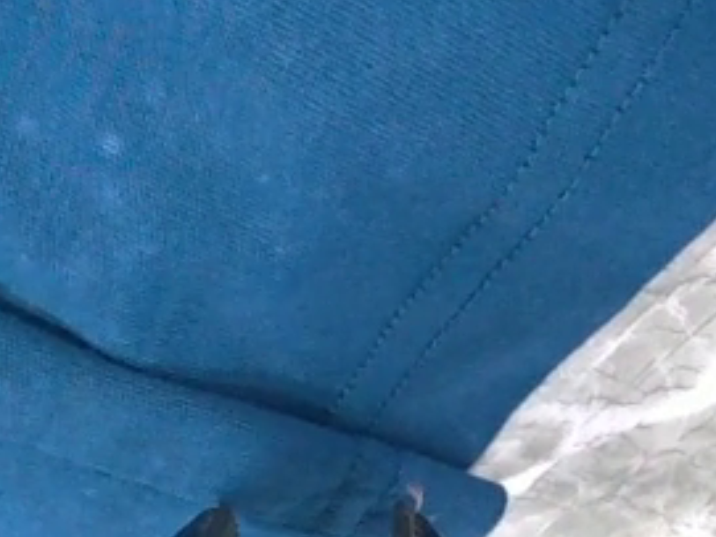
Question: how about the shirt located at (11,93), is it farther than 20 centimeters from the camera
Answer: no

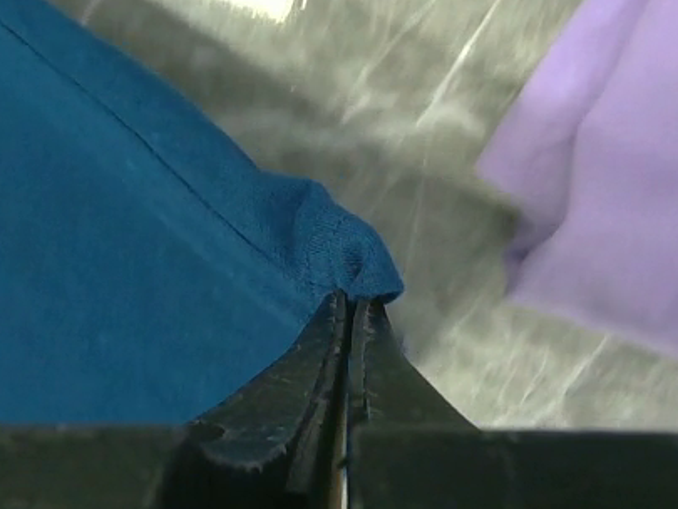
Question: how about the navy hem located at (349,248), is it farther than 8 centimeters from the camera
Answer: yes

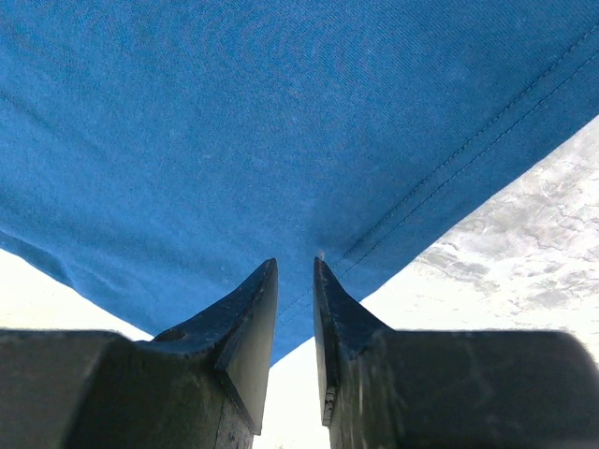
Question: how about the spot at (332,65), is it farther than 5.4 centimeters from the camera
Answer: yes

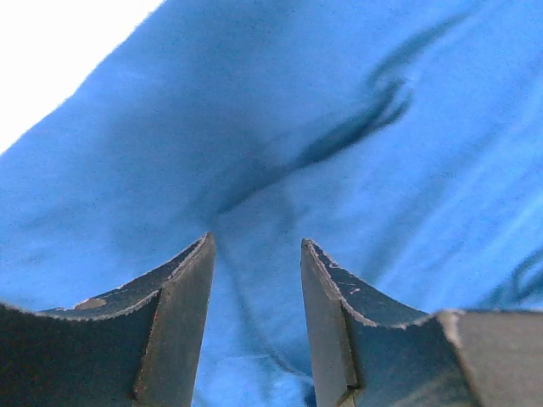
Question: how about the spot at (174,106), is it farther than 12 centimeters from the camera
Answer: yes

